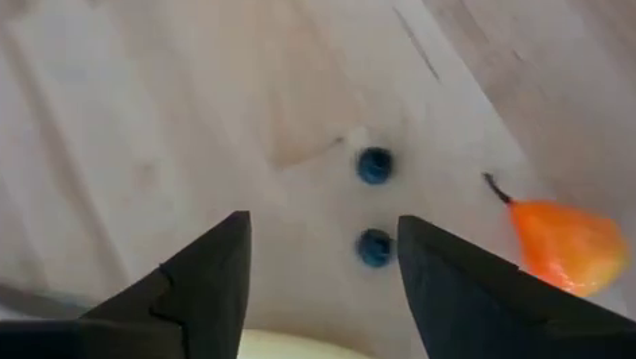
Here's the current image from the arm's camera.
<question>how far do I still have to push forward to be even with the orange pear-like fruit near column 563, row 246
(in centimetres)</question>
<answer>2.5 cm</answer>
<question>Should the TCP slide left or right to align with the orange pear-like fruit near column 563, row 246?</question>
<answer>Right</answer>
